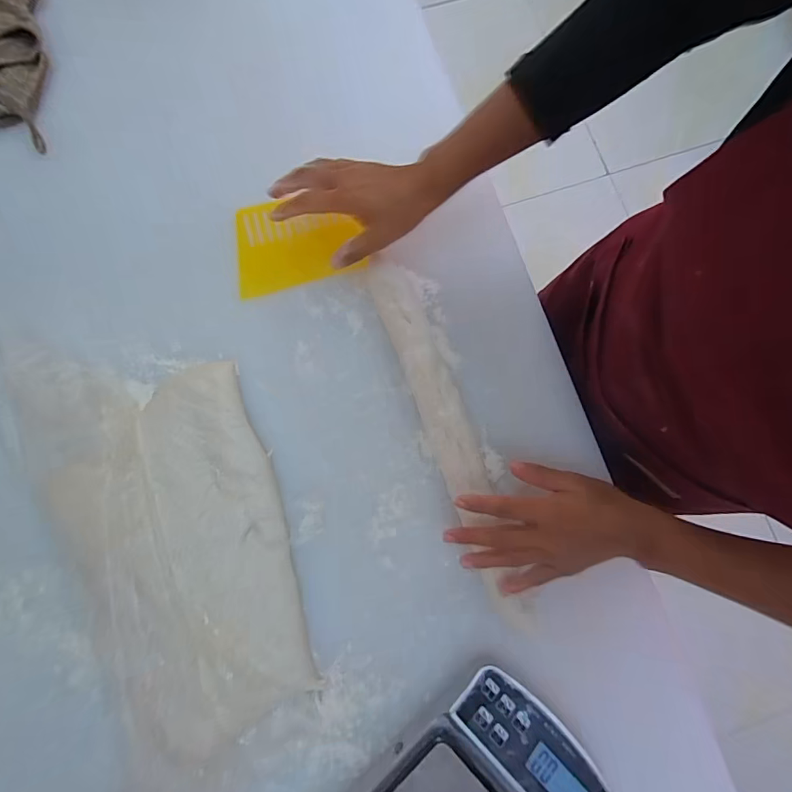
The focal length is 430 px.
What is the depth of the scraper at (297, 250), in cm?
47.4
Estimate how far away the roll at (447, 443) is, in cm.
42.1
